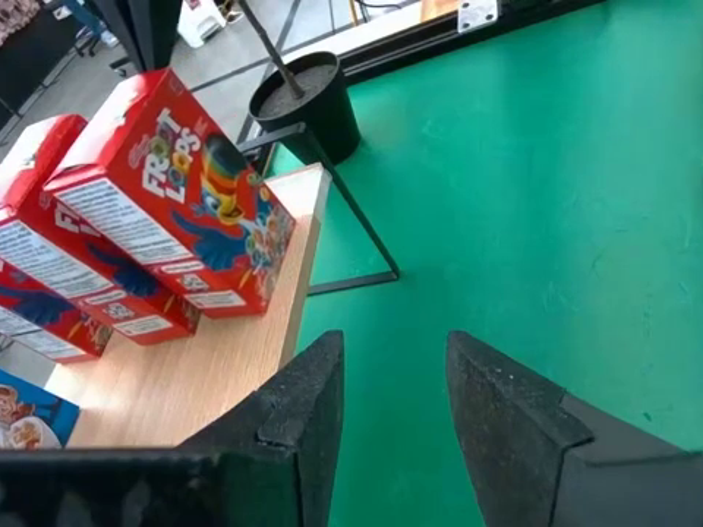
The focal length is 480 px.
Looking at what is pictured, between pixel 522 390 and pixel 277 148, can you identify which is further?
pixel 277 148

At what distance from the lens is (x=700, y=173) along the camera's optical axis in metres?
0.368

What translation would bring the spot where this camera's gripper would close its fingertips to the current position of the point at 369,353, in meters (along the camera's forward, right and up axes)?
(0.295, 0.005, -0.057)

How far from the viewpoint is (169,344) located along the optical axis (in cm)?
29.5

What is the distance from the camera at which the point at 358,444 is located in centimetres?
36.0

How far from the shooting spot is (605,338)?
12.79 inches

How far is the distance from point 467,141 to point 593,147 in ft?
0.418

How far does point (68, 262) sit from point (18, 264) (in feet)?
0.090

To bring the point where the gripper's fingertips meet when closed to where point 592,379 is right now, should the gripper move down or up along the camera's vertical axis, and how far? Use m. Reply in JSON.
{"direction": "down", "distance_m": 0.057}

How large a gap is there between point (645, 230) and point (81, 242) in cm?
37.9

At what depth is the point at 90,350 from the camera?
1.029 feet

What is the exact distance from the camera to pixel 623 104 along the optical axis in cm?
44.4

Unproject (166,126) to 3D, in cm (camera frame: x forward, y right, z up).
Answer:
(22.4, -8.8, 6.5)

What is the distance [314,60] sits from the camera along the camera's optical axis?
1.886 ft

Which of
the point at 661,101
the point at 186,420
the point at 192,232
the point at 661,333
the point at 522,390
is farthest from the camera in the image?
the point at 661,101

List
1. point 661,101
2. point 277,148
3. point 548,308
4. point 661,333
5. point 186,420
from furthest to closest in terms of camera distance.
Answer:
point 277,148 > point 661,101 > point 548,308 > point 661,333 > point 186,420

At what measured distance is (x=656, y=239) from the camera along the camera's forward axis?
351 mm

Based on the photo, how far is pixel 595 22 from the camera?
0.534 m

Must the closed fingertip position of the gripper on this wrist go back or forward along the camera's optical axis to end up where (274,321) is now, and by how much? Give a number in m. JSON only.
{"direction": "forward", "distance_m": 0.157}

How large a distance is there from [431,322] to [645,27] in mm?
398

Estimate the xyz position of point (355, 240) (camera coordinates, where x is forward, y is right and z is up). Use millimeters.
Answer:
(494, 4, 23)

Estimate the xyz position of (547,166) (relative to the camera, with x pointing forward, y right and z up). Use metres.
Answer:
(0.441, 0.182, 0.091)

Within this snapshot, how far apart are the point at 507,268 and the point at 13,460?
39.1 centimetres

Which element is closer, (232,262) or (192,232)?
(192,232)

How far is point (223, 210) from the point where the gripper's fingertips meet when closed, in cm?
16.9

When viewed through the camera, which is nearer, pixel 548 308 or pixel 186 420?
pixel 186 420

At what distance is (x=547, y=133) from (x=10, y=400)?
1.570ft
